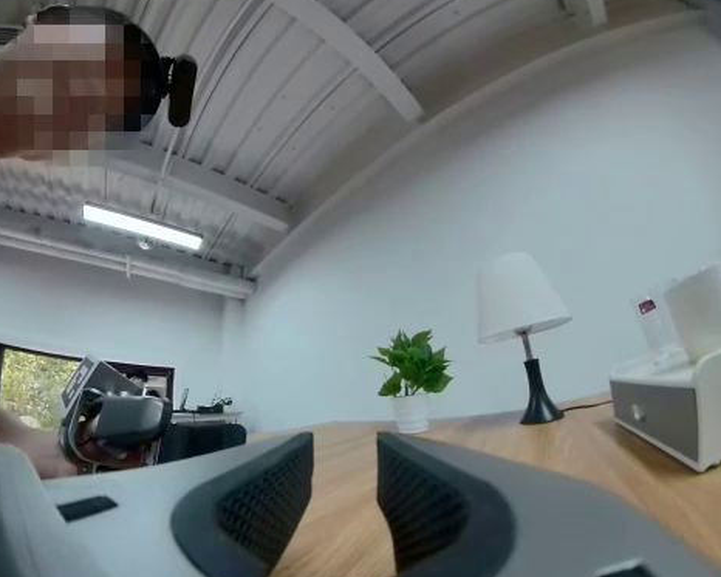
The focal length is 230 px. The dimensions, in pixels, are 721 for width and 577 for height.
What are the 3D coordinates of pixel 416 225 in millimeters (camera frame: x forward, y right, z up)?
(1546, 376, 425)

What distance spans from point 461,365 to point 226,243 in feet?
10.698

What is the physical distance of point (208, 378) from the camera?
2.796 m

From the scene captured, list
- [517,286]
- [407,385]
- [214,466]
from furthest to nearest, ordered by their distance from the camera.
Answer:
1. [407,385]
2. [517,286]
3. [214,466]

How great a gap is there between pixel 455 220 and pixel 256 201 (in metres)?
1.989

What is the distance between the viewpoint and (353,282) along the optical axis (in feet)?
5.955

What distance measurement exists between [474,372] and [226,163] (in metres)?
2.682

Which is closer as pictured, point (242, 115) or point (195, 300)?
point (242, 115)

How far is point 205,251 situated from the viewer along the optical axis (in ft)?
10.052

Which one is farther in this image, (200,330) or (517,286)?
(200,330)

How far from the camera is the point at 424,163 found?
162.5 centimetres

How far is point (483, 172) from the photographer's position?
51.30 inches

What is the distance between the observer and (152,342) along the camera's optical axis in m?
2.404

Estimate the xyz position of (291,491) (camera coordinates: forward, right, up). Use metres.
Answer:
(0.073, -0.027, -0.084)

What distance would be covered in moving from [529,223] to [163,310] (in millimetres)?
4016

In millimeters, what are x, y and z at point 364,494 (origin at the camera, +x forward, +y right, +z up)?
(207, 9, -234)

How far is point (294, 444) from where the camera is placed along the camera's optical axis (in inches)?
3.35

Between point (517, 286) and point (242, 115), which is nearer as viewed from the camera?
point (517, 286)

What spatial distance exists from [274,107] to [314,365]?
2.200 meters

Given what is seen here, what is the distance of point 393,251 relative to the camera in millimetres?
1624

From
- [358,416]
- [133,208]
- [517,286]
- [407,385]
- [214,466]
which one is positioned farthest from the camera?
[133,208]

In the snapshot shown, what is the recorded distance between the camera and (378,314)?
62.27 inches

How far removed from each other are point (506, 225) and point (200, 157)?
8.456 ft
